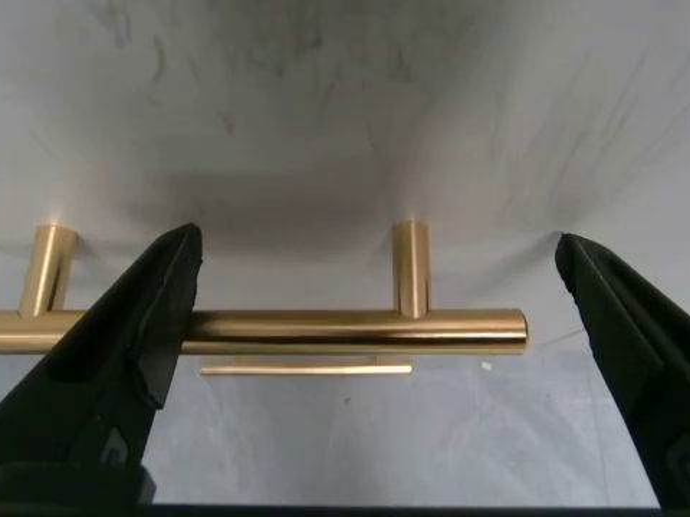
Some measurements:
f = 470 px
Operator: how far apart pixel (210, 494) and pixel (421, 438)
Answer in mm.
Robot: 235 mm
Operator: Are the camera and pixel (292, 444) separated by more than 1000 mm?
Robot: nope
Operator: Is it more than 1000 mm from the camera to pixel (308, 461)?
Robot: nope
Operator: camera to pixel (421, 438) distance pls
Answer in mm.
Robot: 517 mm
